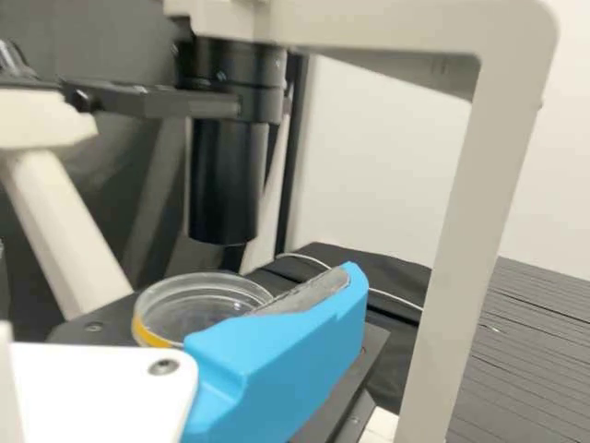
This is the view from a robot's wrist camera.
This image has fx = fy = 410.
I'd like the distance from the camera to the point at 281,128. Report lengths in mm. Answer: 1123 millimetres
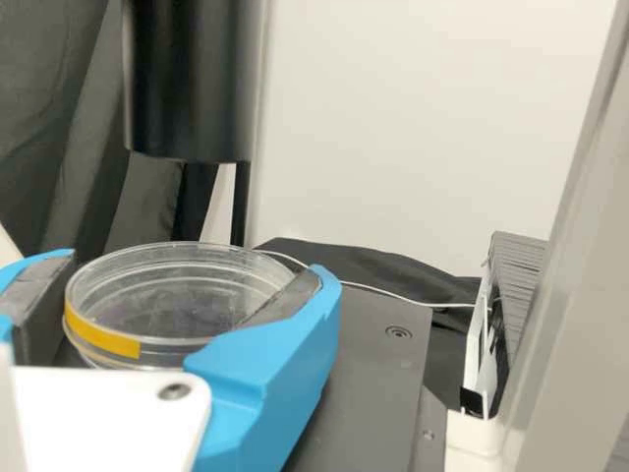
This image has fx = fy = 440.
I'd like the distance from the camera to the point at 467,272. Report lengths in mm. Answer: 852 millimetres
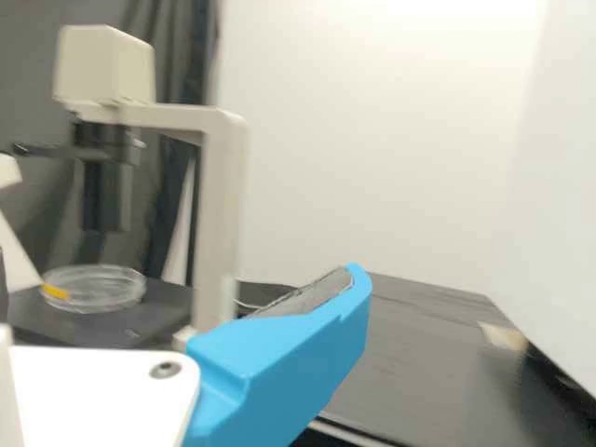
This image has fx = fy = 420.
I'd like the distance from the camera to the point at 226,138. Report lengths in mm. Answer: 356 millimetres
